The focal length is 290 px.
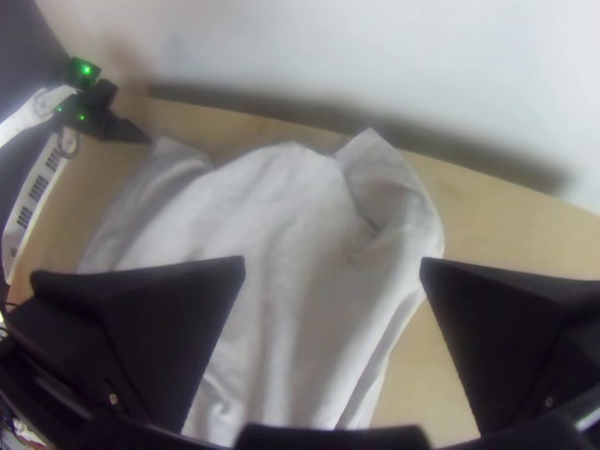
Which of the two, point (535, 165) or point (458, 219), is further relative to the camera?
point (535, 165)

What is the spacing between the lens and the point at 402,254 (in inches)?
10.62

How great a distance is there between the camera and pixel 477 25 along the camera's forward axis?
0.227 meters

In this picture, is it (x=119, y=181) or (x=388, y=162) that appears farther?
(x=119, y=181)

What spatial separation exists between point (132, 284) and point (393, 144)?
0.539 meters

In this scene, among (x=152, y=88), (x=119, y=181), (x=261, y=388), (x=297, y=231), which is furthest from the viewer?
(x=152, y=88)

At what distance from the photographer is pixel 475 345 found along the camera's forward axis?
0.066m

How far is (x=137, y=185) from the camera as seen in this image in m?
0.457

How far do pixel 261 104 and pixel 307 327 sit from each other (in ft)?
1.634

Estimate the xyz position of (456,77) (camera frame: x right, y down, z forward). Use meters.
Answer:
(0.214, -0.202, 0.314)

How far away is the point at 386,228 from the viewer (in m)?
0.300

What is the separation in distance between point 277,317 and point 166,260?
0.163 meters

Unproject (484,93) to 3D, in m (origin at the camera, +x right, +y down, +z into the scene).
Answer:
(0.258, -0.181, 0.311)

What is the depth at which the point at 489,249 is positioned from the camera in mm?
270

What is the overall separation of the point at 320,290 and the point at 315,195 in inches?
4.39

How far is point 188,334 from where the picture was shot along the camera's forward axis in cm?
7.5

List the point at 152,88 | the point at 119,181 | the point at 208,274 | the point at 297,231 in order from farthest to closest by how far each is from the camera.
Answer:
the point at 152,88
the point at 119,181
the point at 297,231
the point at 208,274

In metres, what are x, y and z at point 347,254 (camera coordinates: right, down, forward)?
(0.053, 0.033, 0.315)

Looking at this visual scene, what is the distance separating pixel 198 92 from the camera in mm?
674

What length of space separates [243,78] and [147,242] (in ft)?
1.289

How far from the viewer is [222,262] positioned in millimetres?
94

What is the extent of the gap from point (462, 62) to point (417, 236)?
24.5cm

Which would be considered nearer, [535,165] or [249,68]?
[535,165]
